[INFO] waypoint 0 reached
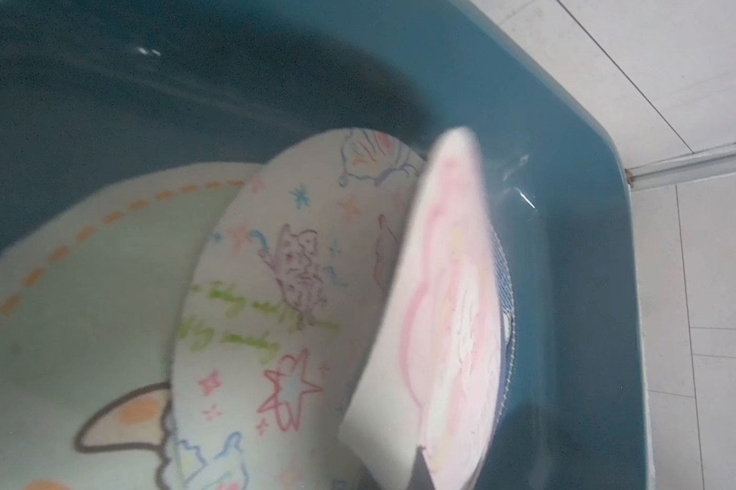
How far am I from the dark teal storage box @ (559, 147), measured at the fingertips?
Around 19.7 cm, I'd say.
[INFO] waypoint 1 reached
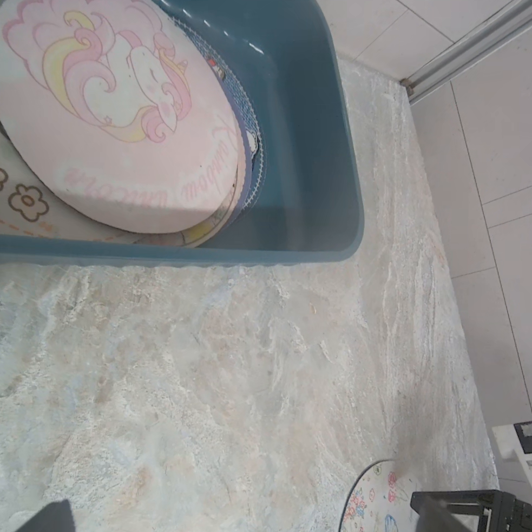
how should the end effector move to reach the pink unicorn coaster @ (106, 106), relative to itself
9.7 cm left, 8.7 cm up and 21.5 cm forward, gripper frame.
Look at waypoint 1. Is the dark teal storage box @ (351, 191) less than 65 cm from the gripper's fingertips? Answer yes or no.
yes
